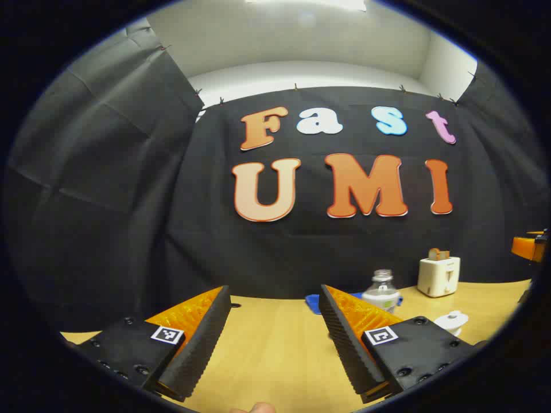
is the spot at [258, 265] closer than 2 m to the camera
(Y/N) Y.
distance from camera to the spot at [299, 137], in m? 0.846 m.
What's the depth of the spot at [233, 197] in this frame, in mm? 833 mm.
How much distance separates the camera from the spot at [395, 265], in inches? 25.0 in.
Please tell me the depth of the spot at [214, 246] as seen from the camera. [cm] 79.4 cm.
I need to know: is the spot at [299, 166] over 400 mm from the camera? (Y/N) Y.
